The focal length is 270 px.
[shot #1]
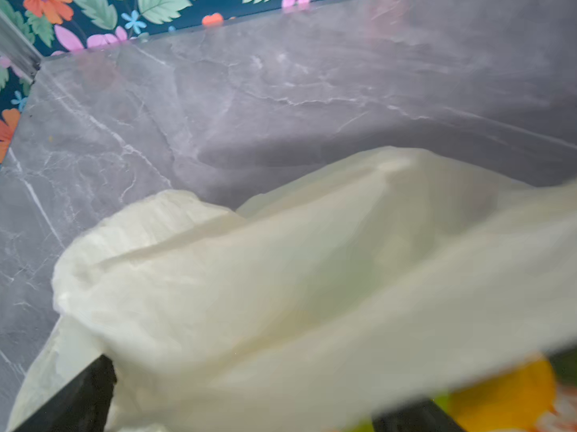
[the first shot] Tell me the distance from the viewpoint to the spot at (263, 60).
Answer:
The spot at (263, 60) sits about 34.6 centimetres away.
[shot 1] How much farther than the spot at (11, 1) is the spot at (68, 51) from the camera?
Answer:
Just about 7.0 centimetres.
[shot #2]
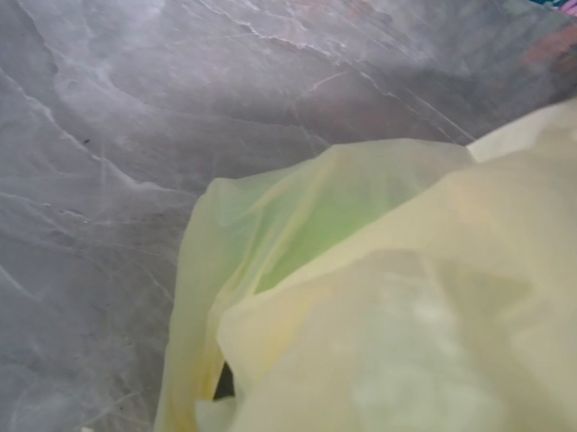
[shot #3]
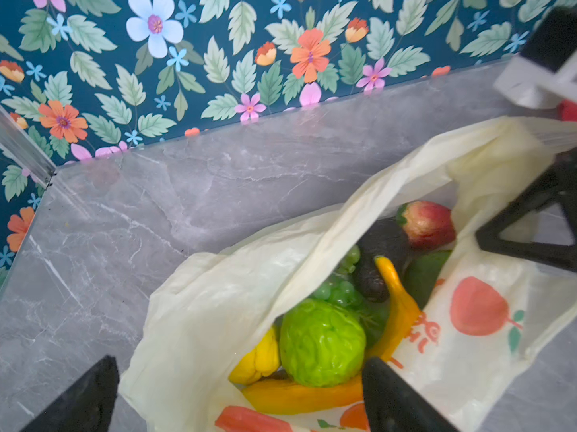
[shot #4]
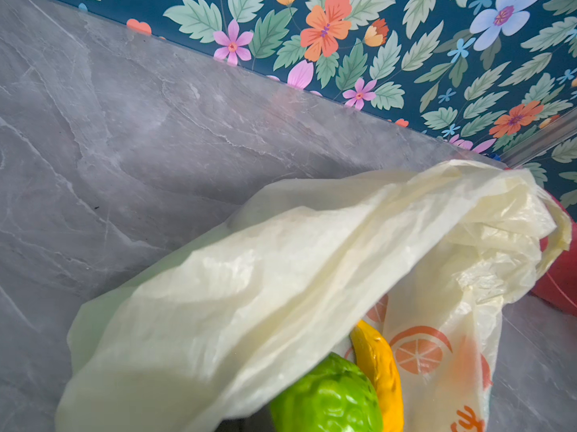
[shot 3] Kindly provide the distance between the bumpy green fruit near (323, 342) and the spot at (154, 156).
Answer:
Straight line: 45.1 centimetres.
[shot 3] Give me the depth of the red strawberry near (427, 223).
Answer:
31.5 centimetres or so.
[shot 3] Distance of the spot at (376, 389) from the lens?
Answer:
About 8.7 centimetres.
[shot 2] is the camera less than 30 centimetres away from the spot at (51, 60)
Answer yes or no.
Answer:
yes
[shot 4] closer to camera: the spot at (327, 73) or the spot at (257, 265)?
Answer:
Going with the spot at (257, 265).
